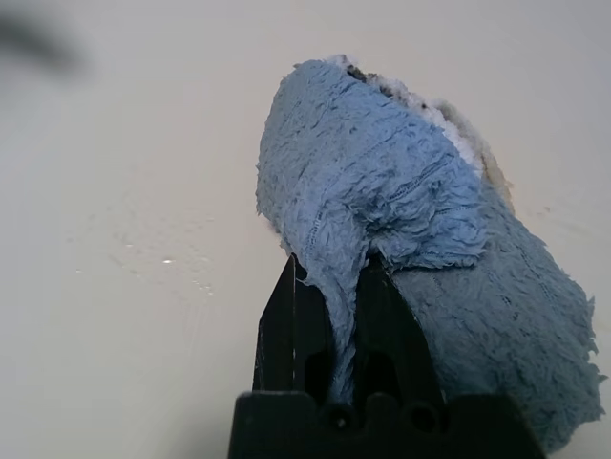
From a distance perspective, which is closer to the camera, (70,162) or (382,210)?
(382,210)

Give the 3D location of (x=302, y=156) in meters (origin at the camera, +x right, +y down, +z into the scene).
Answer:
(0.001, -0.021, 0.110)

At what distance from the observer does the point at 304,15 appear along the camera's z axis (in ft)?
0.590

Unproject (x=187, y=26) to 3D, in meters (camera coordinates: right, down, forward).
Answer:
(-0.054, -0.097, 0.179)

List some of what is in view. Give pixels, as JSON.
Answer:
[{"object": "pale hem", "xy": [463, 140]}]

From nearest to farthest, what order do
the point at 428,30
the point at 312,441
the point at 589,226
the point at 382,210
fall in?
1. the point at 312,441
2. the point at 382,210
3. the point at 589,226
4. the point at 428,30

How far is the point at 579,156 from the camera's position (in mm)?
140

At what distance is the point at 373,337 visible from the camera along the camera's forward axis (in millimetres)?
81

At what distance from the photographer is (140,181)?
0.465ft

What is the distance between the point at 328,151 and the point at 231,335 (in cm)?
6.3

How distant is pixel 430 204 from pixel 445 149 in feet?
0.047

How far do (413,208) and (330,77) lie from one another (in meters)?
0.049

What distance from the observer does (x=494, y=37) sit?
6.63 inches

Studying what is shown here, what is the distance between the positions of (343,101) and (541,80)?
0.104 m

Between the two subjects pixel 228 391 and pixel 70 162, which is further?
pixel 70 162

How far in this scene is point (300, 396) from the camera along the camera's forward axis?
0.064 metres

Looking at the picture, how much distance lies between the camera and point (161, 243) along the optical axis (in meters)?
0.130

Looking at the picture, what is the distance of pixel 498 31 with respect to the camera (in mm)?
170
